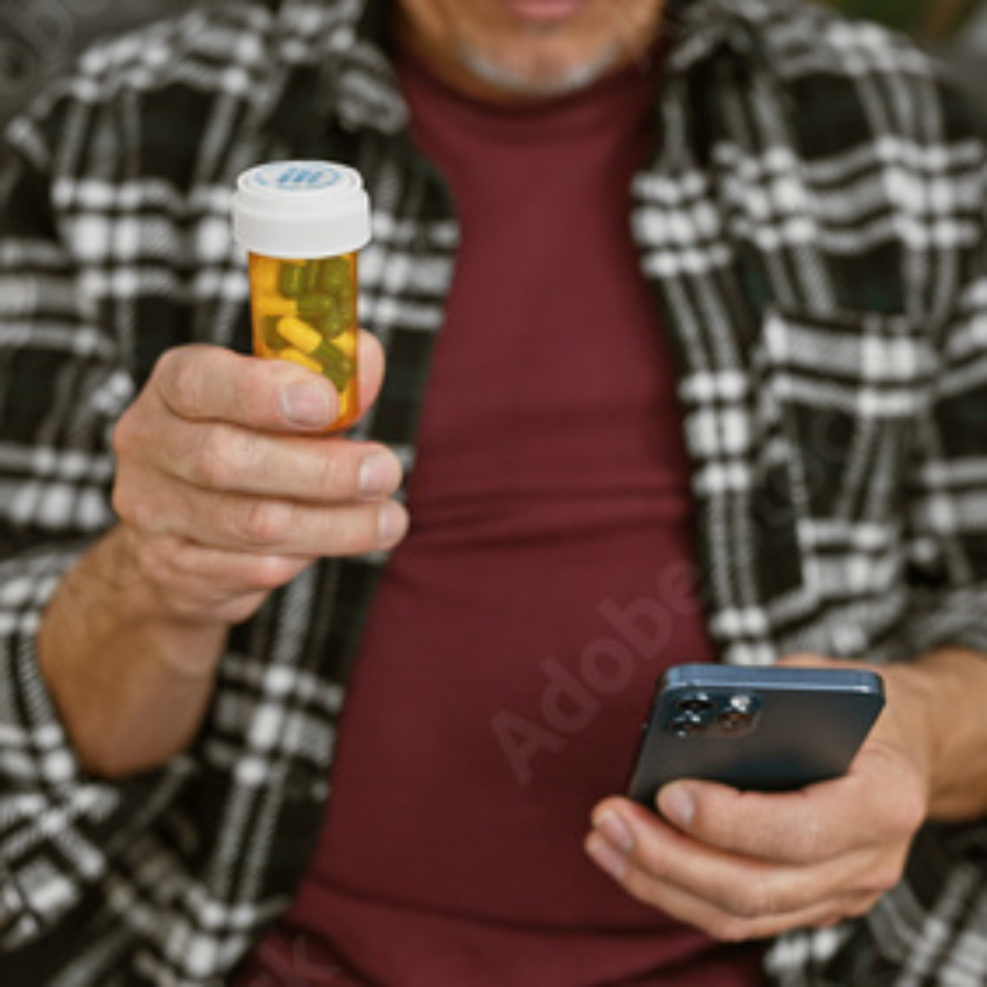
Could you figure out which of the white bottle cap and the black smartphone at 754,726 is farther away?
A. the black smartphone
B. the white bottle cap
A
Give me the longest visible dimension of the prescription pill bottle at 306,267.
A. 4.2 centimeters
B. 7.3 centimeters
C. 12.5 centimeters
B
Actual length of the white bottle cap, please.
A. 2.5 centimeters
B. 1.8 centimeters
C. 1.2 centimeters
D. 3.7 centimeters
D
The black smartphone at 754,726 is how far from the white bottle cap at 302,211?
A. 5.4 centimeters
B. 14.2 centimeters
C. 23.1 centimeters
D. 8.7 centimeters
C
